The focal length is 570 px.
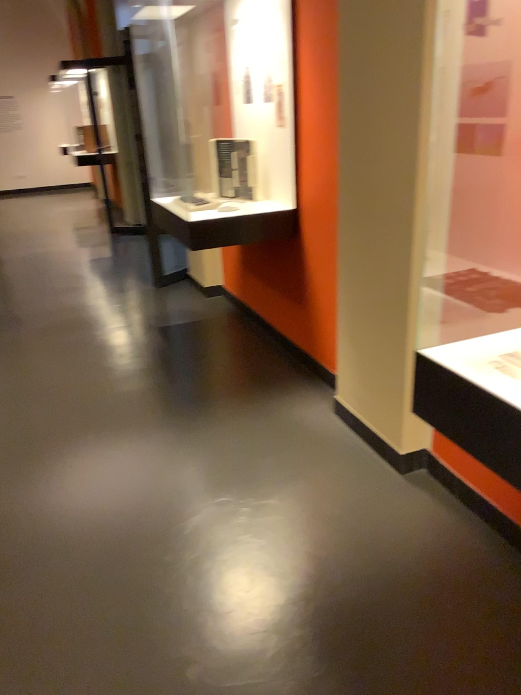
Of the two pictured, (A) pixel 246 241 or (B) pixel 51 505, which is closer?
(B) pixel 51 505

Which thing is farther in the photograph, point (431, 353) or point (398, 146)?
point (398, 146)

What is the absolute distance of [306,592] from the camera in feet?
5.80

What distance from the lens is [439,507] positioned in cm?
210

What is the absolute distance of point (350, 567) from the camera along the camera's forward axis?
1853 mm

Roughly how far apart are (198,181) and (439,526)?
254 centimetres

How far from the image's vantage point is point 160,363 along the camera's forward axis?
11.3ft

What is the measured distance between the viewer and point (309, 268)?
2.90 meters

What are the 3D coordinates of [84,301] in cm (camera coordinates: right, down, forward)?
(-142, -31, 466)

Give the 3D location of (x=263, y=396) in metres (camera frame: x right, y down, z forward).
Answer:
(0.02, 0.29, 2.98)

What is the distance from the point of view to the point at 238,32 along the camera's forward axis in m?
3.12

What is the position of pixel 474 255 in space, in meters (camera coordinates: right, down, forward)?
(0.67, -0.26, 1.80)

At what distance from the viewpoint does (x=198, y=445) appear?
2.59m

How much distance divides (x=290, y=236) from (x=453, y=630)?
6.74 feet

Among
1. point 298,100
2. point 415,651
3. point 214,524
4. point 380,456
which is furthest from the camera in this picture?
point 298,100

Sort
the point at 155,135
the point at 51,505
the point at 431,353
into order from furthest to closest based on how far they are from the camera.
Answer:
the point at 155,135 → the point at 51,505 → the point at 431,353

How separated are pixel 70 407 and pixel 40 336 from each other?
3.97ft

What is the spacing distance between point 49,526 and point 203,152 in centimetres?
236

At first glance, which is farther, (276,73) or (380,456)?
(276,73)

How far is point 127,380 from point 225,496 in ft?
4.14

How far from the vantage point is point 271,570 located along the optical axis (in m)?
1.85

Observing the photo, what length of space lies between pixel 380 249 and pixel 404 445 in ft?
2.59

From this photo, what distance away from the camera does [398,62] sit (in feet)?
5.93
